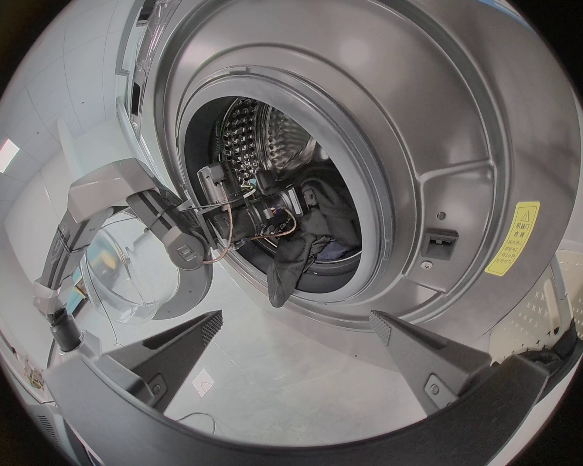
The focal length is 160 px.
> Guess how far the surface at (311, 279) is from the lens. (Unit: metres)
It's 0.277 metres away.
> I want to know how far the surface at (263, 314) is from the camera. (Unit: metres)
0.589 metres, roughly.
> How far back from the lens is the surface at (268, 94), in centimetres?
Around 7.8 centimetres.
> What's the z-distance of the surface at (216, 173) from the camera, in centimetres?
The depth is 18.1 centimetres.
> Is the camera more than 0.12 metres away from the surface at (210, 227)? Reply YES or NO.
YES
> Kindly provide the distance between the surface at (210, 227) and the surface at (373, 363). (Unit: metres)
Somewhere around 0.491 metres.
